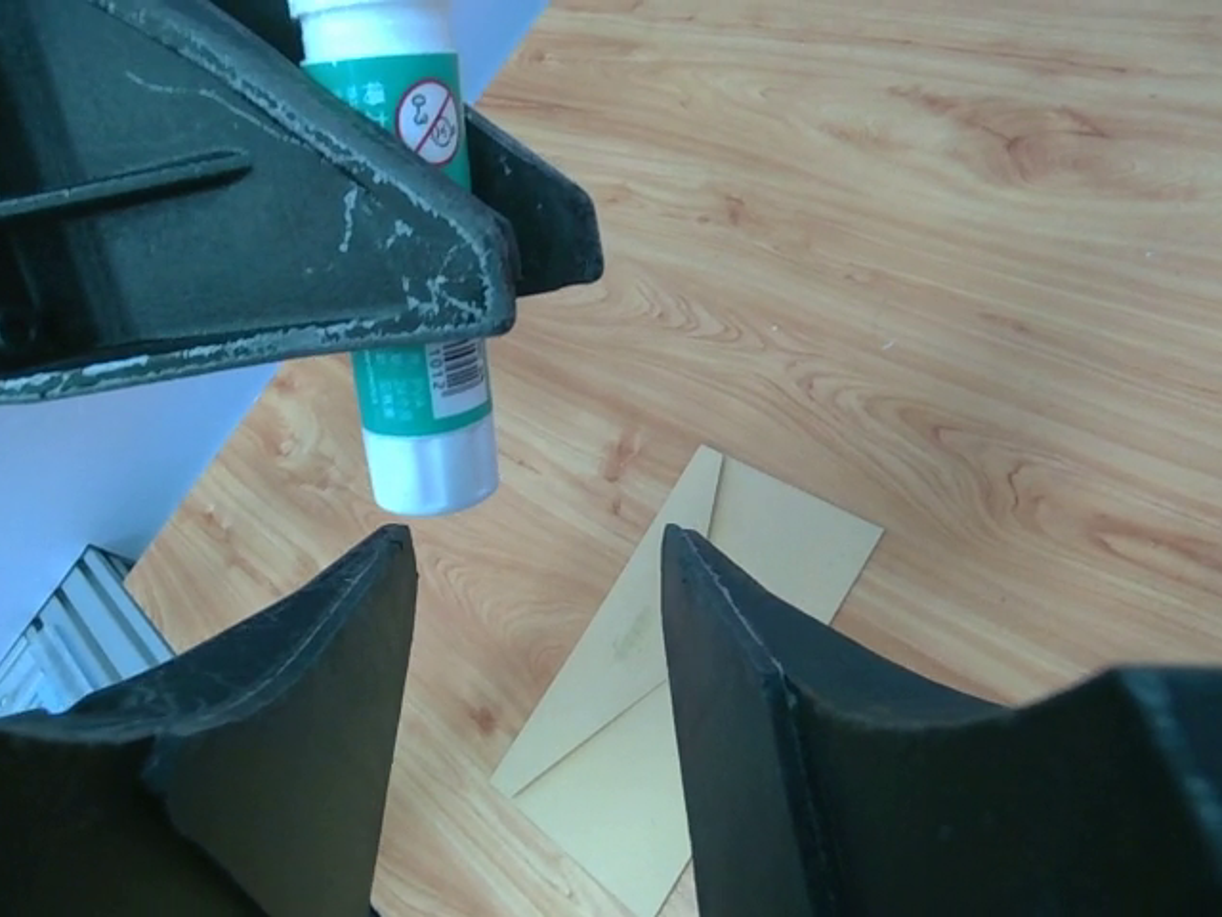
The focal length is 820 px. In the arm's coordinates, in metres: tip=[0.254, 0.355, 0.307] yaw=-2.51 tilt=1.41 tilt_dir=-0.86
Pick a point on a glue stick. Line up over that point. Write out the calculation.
Glue stick: pixel (379, 42)
Where the gripper would land: (503, 552)
Error right in the picture ≈ 0.027 m, ignoring height (the point only appears left of the landing spot because of the viewpoint)
Error up in the picture ≈ 0.029 m
Picture right, in the arm's axes = (cos(yaw), sin(yaw)) = (cos(-2.51), sin(-2.51)) = (-0.807, -0.590)
Picture up, in the arm's axes = (-sin(yaw), cos(yaw)) = (0.590, -0.807)
Move = error right · picture right + error up · picture up = 0.027 · (-0.807, -0.590) + 0.029 · (0.590, -0.807) = (-0.005, -0.039) m
Target = tip + move = (0.254, 0.355) + (-0.005, -0.039) = (0.249, 0.316) m
Distance to move = √((-0.005)² + (-0.039)²) = 0.039 m
Lined up to begin with (within 0.02 m)? 0.039 ≥ 0.02, so no
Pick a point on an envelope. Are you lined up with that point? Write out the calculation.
Envelope: pixel (587, 774)
Where the gripper would land: (503, 552)
Error right in the picture ≈ -0.113 m, ignoring height (the point only appears right of the landing spot because of the viewpoint)
Error up in the picture ≈ 0.006 m, ignoring height (the point only appears below the landing spot because of the viewpoint)
Picture right, in the arm's axes = (cos(yaw), sin(yaw)) = (cos(-2.51), sin(-2.51)) = (-0.807, -0.590)
Picture up, in the arm's axes = (-sin(yaw), cos(yaw)) = (0.590, -0.807)
Move = error right · picture right + error up · picture up = -0.113 · (-0.807, -0.590) + 0.006 · (0.590, -0.807) = (0.095, 0.062) m
Target = tip + move = (0.254, 0.355) + (0.095, 0.062) = (0.349, 0.417) m
Distance to move = √(0.095² + 0.062²) = 0.113 m
Lined up (within 0.02 m)? 0.113 ≥ 0.02, so no
